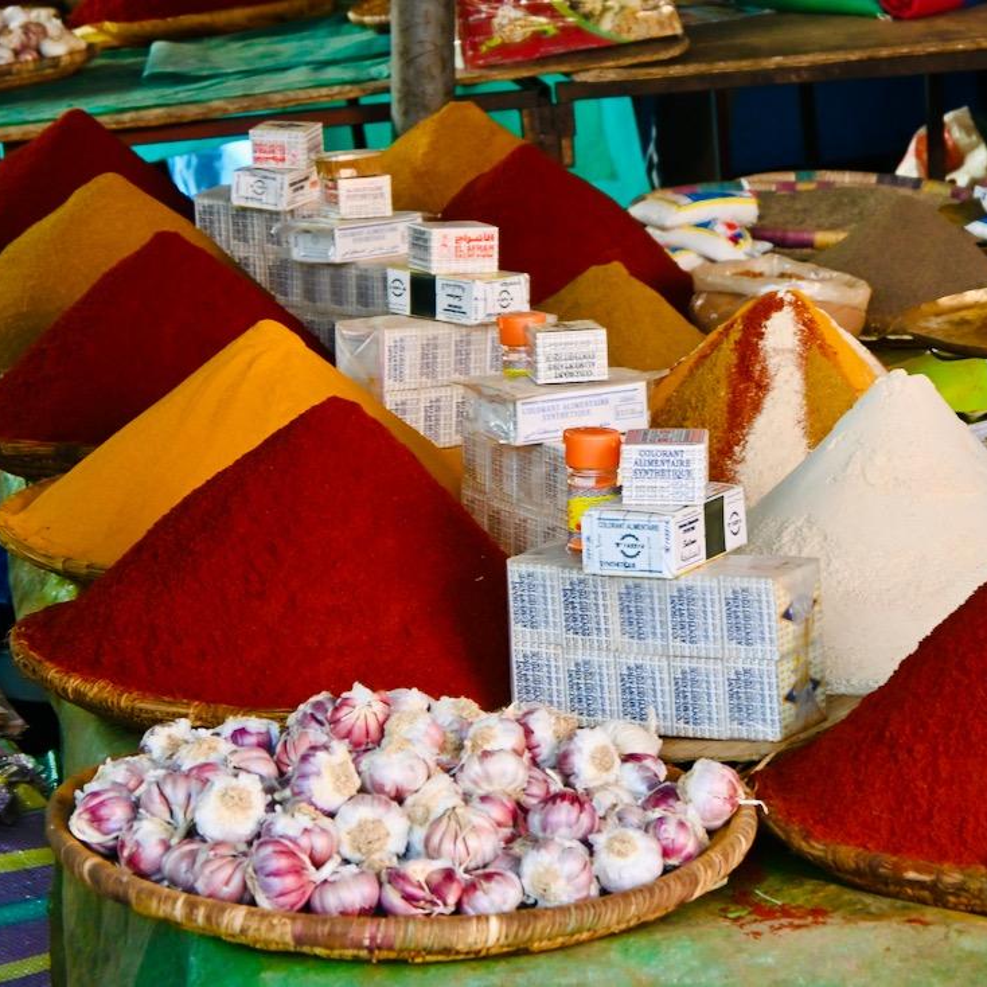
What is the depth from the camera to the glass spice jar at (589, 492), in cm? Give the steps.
Opposite edges: (579, 427), (579, 555)
True span across the view: about 10.7 cm
Span in the image = 555 - 427 = 128 px
Focal length: about 2950 px
Depth = focal length * true span / span in the image = 2950 * 10.7 / 128 = 246.6 cm
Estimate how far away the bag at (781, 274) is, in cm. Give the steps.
Opposite edges: (693, 289), (871, 297)
True span across the view: about 22.3 cm
Span in the image = sqrt((871 - 693)^2 + (297 - 289)^2) = 178 px
Depth = focal length * true span / span in the image = 2950 * 22.3 / 178 = 369.6 cm
